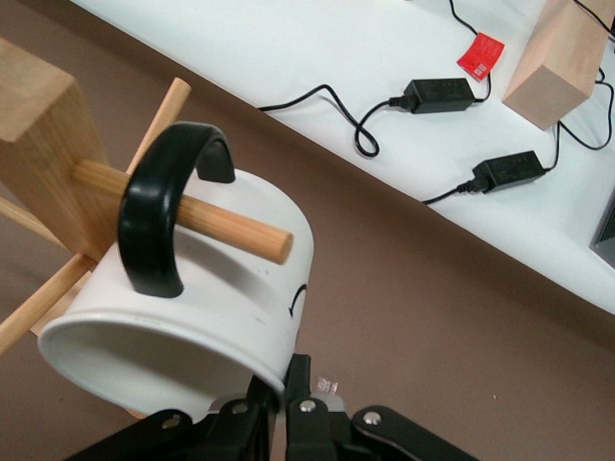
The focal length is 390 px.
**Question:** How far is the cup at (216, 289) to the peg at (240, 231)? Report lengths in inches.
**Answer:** About 1.2 inches

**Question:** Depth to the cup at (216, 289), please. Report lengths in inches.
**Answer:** About 5.0 inches

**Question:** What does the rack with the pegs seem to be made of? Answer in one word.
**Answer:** Wood

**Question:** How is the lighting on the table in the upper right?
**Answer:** Bright and fairly even

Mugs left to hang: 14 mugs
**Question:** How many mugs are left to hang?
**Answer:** There are 14 mugs left to hang.

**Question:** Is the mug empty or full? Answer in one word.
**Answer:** Empty

